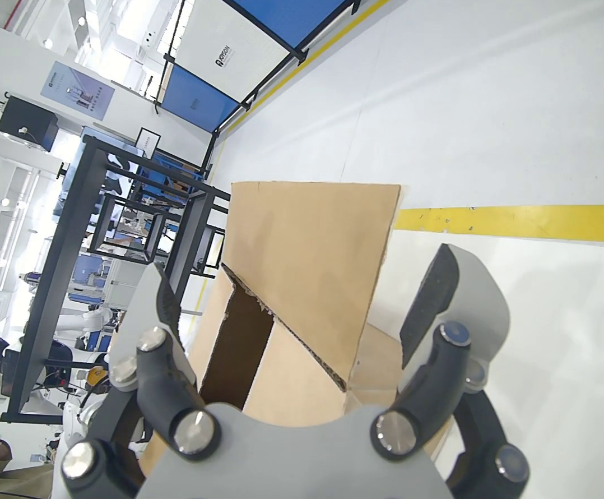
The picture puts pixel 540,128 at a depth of 773 millimeters.
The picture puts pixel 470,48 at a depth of 1071 millimeters.
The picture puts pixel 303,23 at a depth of 2166 millimeters.
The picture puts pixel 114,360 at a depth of 80 millimeters.
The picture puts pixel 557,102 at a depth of 753 millimeters.
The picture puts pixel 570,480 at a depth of 170 millimeters.
